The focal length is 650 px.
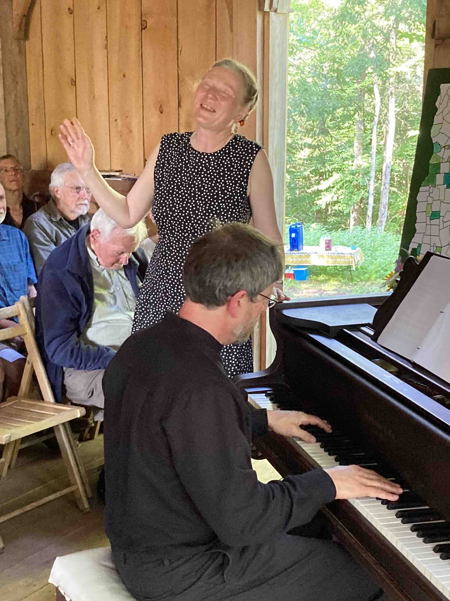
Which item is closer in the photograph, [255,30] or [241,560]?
[241,560]

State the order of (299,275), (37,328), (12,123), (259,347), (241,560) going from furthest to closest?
(299,275) > (12,123) > (259,347) > (37,328) > (241,560)

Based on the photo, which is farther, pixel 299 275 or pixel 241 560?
pixel 299 275

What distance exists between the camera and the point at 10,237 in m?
3.51

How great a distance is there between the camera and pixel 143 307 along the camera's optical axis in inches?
89.9

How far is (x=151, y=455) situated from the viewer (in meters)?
1.21

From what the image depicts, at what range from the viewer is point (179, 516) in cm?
125

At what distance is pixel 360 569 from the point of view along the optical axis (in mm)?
1394

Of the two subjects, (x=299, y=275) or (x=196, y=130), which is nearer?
(x=196, y=130)

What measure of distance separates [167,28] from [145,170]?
1.43m

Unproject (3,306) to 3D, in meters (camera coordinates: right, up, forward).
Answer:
(-1.16, -0.03, 3.39)

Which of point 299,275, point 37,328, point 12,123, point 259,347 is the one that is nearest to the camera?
point 37,328

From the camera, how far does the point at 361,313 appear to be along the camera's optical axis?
185 cm

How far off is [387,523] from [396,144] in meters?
7.53

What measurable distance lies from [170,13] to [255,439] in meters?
2.51

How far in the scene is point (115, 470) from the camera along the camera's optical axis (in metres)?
1.32

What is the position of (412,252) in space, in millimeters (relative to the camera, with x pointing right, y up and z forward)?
(723, 185, 2500)

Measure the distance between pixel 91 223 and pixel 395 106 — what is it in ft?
20.6

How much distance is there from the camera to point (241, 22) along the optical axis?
10.1 ft

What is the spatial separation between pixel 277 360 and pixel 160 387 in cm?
69

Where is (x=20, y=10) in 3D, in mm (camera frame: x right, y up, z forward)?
(-1235, 1751, 3928)

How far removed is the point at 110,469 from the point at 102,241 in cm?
149

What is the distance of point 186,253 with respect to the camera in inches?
86.3
